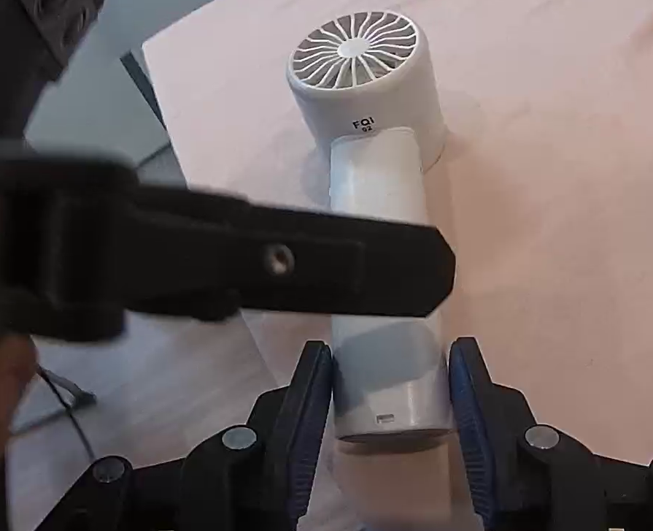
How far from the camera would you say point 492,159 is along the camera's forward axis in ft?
0.744

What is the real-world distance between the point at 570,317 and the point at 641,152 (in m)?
0.112

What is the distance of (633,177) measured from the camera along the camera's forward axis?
191 mm

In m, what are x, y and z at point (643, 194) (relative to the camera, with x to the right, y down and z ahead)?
(0.159, -0.034, 0.184)

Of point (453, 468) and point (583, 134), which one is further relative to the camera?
point (583, 134)

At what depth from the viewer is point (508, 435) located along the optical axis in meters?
0.081

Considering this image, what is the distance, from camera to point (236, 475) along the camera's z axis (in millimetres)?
76

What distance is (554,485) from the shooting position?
64mm

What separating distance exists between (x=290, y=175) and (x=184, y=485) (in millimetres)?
202

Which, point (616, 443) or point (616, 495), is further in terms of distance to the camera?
point (616, 443)

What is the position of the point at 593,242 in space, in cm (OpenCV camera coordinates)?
(12.3, -0.9, 18.2)

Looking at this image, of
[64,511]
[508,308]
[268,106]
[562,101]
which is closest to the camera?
[64,511]

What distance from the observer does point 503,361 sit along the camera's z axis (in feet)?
0.555

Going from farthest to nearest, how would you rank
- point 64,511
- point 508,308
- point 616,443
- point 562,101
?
point 562,101, point 508,308, point 616,443, point 64,511

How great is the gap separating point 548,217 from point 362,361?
129 millimetres

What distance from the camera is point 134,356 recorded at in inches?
51.89

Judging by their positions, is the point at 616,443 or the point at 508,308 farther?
the point at 508,308

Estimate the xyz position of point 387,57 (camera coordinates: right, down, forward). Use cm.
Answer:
(2.4, -8.8, 17.4)

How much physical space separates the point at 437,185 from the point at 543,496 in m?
0.184

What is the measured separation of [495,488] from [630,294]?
14.0 cm

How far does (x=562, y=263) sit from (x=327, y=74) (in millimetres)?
134

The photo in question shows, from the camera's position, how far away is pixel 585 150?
0.210 m

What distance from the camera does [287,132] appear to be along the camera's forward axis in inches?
10.93
